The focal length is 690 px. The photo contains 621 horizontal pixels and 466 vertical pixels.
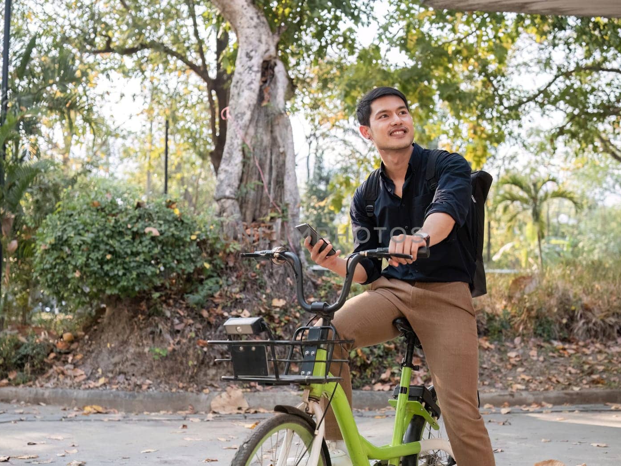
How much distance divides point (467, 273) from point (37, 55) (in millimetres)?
12770

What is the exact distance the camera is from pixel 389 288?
3.32 m

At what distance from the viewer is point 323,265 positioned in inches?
118

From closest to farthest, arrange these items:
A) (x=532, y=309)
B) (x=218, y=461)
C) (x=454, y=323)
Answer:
(x=454, y=323), (x=218, y=461), (x=532, y=309)

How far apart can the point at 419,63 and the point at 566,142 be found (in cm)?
429

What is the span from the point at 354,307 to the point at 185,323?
523 centimetres

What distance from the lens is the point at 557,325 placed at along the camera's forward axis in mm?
9523

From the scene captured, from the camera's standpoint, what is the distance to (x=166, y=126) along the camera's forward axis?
17.3 metres

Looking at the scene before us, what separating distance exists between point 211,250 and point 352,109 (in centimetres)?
445

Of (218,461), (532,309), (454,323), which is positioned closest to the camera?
(454,323)

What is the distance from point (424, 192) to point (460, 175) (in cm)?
25

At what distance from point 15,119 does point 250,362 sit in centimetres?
801

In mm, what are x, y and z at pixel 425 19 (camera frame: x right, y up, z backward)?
(2006, 3719, -11903)

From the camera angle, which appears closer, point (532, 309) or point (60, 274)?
point (60, 274)

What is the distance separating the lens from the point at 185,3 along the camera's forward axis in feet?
49.7

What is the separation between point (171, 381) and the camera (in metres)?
7.67

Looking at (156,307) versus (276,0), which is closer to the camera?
(156,307)

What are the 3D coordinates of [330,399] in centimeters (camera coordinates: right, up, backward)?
(8, -64, -265)

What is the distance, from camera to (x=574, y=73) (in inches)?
524

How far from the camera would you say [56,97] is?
11.7m

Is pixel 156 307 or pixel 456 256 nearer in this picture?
pixel 456 256

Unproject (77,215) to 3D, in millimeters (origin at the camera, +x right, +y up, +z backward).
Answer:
(-2624, 195, -7752)

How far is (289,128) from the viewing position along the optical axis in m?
10.1
